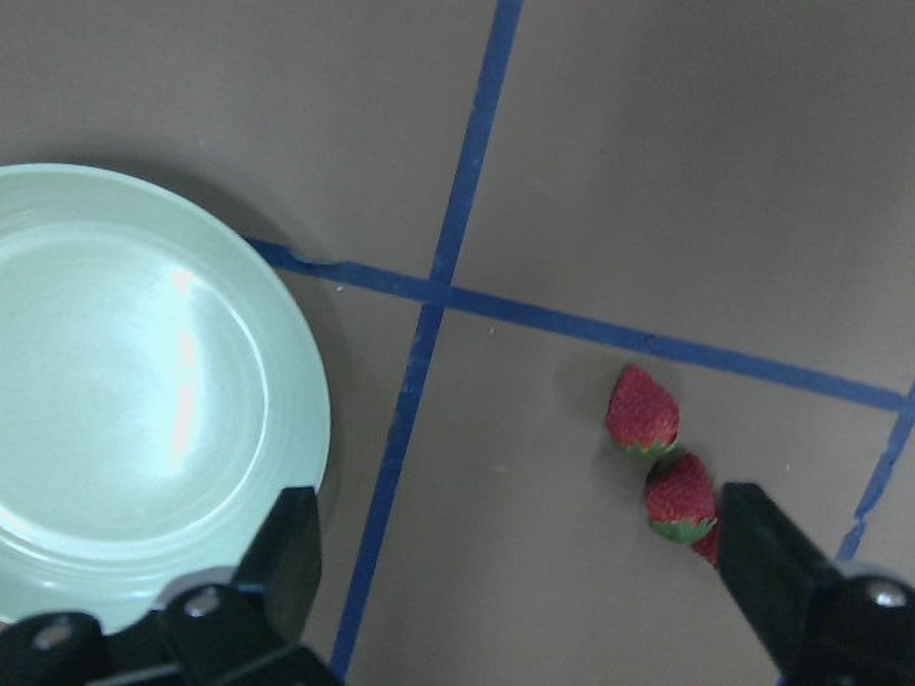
To group a napkin with the strawberry @ (644, 413), which side of the photo, right or left, should it be placed on? Answer: Right
Turning the picture 90 degrees anticlockwise into portrait, which half would hold the strawberry @ (644, 413), the top or bottom? Answer: Top
To grab the plate @ (163, 385), should the gripper move toward the right or left side of the image? Answer: Left
